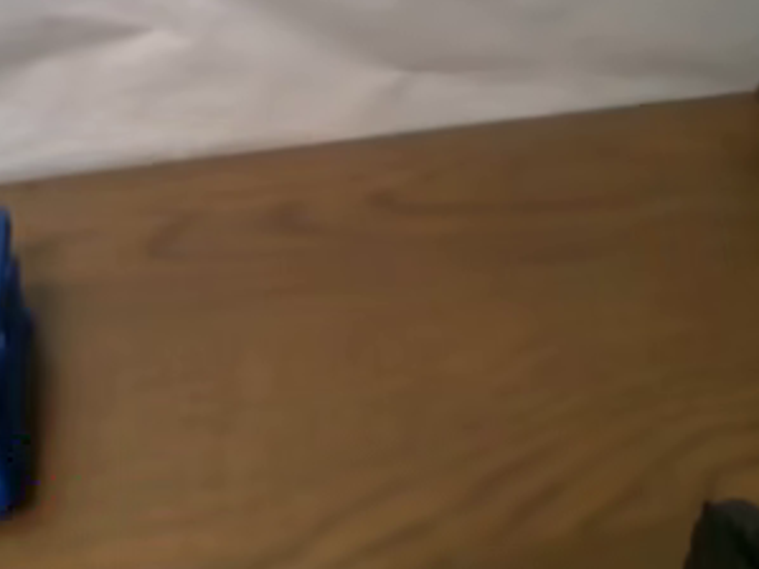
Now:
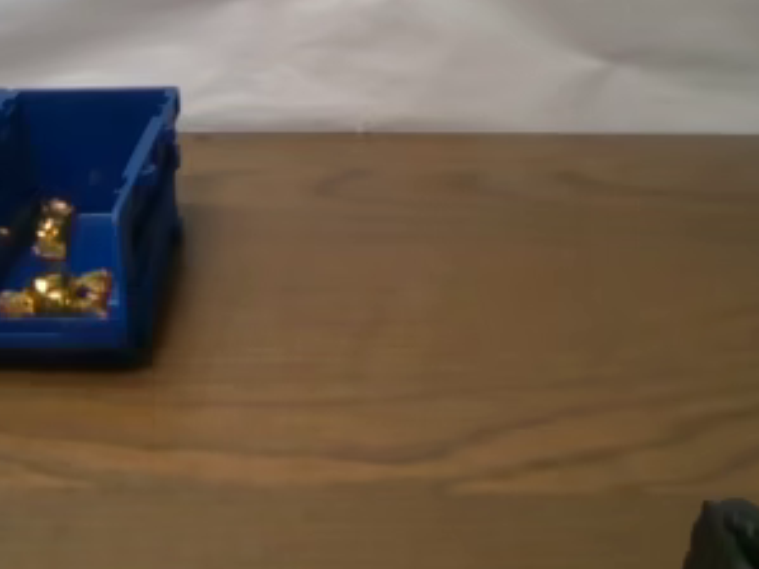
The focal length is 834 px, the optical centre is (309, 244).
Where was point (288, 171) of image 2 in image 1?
[123, 227]
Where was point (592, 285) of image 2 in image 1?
[406, 337]
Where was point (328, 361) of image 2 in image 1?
[191, 468]
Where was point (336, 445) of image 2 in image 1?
[208, 561]
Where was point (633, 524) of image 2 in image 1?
out of view
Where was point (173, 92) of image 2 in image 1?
[3, 215]
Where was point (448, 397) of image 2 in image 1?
[295, 490]
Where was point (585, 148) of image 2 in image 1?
[394, 156]
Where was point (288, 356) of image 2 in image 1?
[155, 468]
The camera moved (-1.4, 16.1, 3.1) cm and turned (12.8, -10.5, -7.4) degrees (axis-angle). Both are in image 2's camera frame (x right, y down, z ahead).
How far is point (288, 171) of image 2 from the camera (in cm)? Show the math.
In image 1: (123, 227)
Lens distortion: small
Without the rotation = (123, 227) rotated by (-12.8, 10.5, 7.4) degrees = (269, 400)
Disparity in y = 400 − 171 = 229 px
Pixels from centre = 400 − 244 = 156 px
Depth = (focal length × move down − pixels from centre × move ahead) ÷ disparity = (834 × 16.1 − 156 × 3.1) ÷ 229 = (13427.4 − 483.6) ÷ 229 = 12943.8 ÷ 229 = 56.5 cm
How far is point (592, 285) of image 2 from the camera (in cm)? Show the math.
In image 1: (406, 337)
Lens distortion: small
Without the rotation = (406, 337) rotated by (-12.8, 10.5, 7.4) degrees = (549, 565)
Disparity in y = 565 − 285 = 280 px
Pixels from centre = 565 − 244 = 321 px
Depth = (focal length × move down − pixels from centre × move ahead) ÷ disparity = (834 × 16.1 − 321 × 3.1) ÷ 280 = (13427.4 − 995.1) ÷ 280 = 12432.3 ÷ 280 = 44.4 cm
